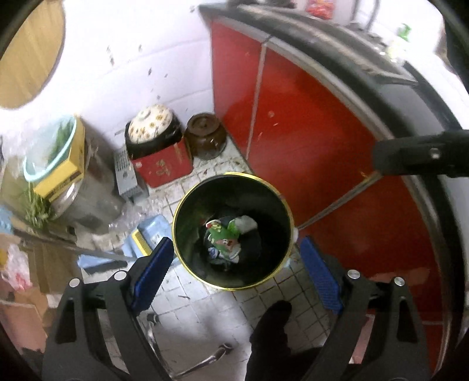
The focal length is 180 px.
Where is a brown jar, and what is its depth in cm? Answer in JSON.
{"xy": [207, 138], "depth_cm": 82.3}
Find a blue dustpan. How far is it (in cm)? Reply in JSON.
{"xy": [147, 234], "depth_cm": 77.5}
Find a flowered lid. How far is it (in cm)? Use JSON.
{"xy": [150, 125], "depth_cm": 64.9}
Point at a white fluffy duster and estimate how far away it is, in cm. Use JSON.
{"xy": [246, 224], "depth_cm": 53.1}
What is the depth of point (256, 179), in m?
0.38
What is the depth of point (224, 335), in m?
0.62
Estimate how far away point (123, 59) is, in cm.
46.7
